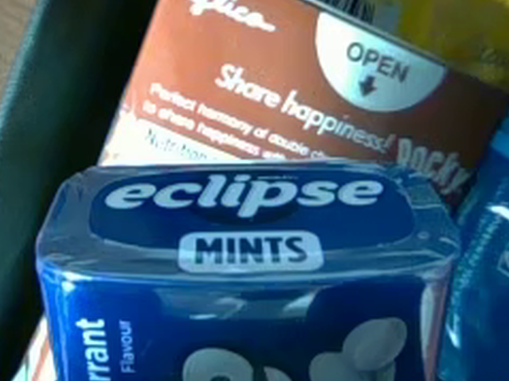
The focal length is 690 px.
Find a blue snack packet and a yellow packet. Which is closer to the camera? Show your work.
Blue snack packet: at (248, 275), depth ≈ 6.5 cm
Yellow packet: at (480, 18), depth ≈ 14.5 cm
Compare the depths: 6.5 < 14.5
Answer: blue snack packet
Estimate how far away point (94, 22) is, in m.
0.130
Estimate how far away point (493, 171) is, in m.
0.105
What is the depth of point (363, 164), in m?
0.078
